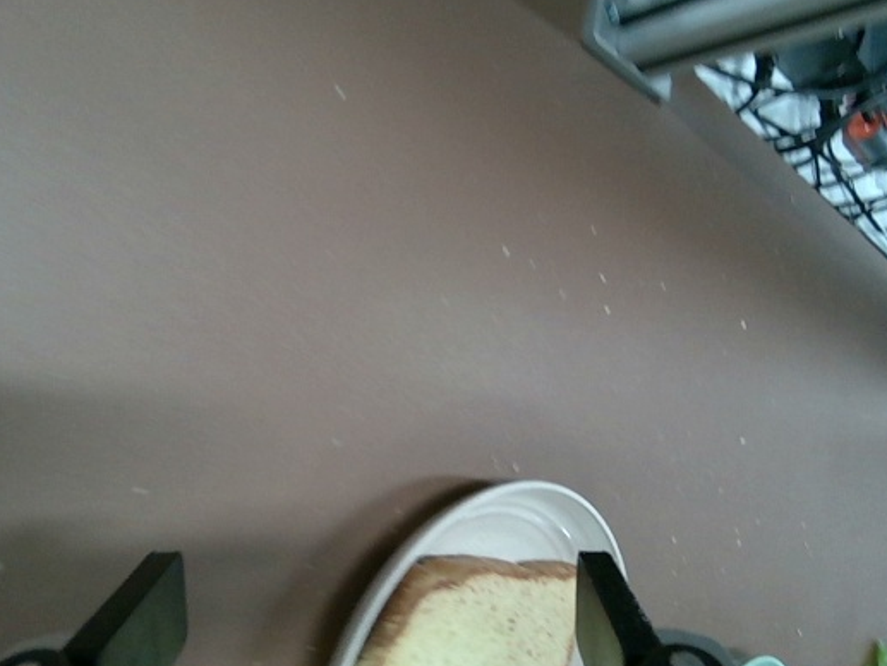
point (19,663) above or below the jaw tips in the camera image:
Below.
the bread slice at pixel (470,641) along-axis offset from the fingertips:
11.1 cm.
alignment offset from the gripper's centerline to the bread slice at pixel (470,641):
Right 3.0 cm and down 8.7 cm.
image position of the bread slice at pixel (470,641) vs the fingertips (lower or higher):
Lower.
